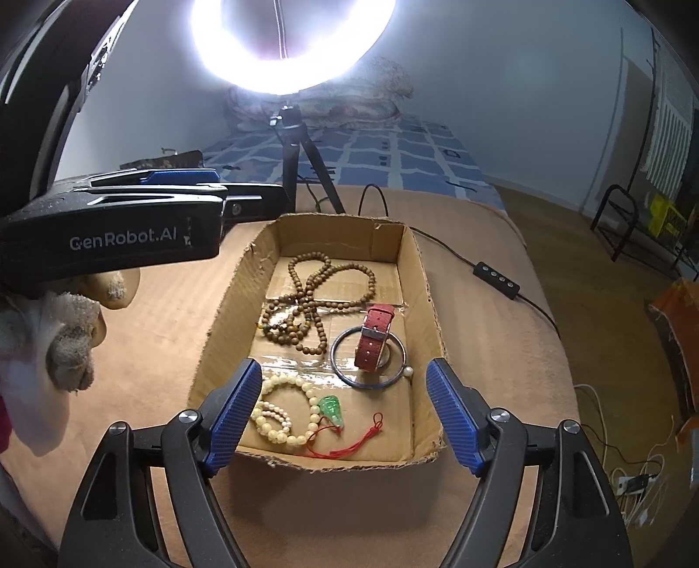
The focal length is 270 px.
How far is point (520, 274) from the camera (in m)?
0.345
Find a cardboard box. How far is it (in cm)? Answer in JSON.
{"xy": [384, 245], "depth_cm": 32.9}
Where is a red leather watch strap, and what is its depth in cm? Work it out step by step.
Pixel: (379, 316)
Edge pixels: (363, 370), (383, 304)
Size in the image = √((383 − 363)² + (370 − 304)²) = 69 px
True size ≈ 5.5 cm
Depth = focal length × true size ÷ size in the image = 270 × 5.5 ÷ 69 = 21.5 cm
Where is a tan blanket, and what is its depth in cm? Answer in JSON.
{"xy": [401, 517], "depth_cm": 14.8}
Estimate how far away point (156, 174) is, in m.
0.123
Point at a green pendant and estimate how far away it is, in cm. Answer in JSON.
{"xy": [328, 405], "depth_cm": 20.6}
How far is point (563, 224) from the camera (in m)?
1.148
